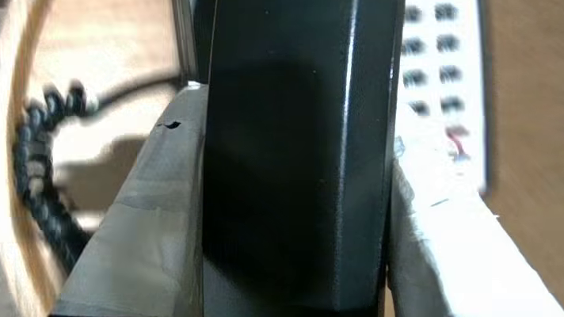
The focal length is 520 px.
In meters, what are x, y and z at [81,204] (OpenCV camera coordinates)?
(-0.100, 0.023, 0.249)

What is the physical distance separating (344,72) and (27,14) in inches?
7.95

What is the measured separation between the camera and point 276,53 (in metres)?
0.110

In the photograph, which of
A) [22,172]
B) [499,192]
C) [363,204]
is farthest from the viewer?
[499,192]

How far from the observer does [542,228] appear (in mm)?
350

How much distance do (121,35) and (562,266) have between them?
313mm

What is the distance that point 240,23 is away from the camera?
11.5 cm

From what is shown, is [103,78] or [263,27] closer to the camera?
[263,27]

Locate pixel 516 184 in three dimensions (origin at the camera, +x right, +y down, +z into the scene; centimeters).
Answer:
(15.0, 1.6, 34.4)

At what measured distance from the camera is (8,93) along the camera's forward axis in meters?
0.235

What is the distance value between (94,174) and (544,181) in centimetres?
28.4

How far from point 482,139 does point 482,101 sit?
20 mm

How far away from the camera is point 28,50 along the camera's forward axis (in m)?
0.242

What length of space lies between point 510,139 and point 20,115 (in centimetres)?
29.3

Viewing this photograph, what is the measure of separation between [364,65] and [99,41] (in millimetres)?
188

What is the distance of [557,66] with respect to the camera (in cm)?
35.4

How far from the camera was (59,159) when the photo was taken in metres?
0.246

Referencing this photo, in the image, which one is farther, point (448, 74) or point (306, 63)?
point (448, 74)

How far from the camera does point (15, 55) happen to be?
237mm

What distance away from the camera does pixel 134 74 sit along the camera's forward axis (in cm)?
25.8

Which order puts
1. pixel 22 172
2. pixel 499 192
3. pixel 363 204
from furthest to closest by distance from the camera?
pixel 499 192, pixel 22 172, pixel 363 204

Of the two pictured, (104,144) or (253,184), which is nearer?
(253,184)

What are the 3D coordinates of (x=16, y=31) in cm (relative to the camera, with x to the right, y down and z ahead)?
(-13.0, -6.2, 23.8)
